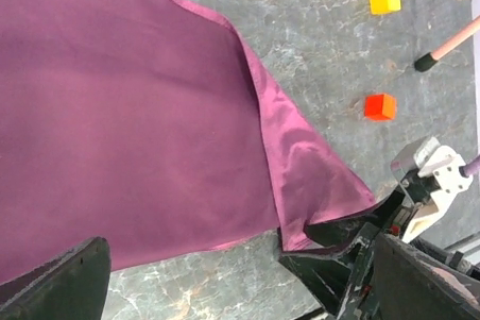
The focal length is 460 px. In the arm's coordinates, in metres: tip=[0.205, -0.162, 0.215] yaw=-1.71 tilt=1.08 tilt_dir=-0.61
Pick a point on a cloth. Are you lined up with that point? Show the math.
Cloth: at (51, 108)
Where the gripper would land, going straight down: (40, 221)
Error right in the picture: about 0.006 m
Error up in the picture: about 0.077 m
Picture right, in the arm's axes = (cos(yaw), sin(yaw)) = (cos(-1.71), sin(-1.71)) = (-0.139, -0.990)
Picture up, in the arm's axes = (-sin(yaw), cos(yaw)) = (0.990, -0.139)
Move = error right * picture right + error up * picture up = 0.006 * (-0.139, -0.990) + 0.077 * (0.990, -0.139) = (0.075, -0.017) m
New position = tip + move = (0.205, -0.162) + (0.075, -0.017) = (0.280, -0.179) m
Length of the move = sqrt(0.075^2 + (-0.017)^2) = 0.077 m
Lined up (within 0.02 m)? 0.077 >= 0.02, so no
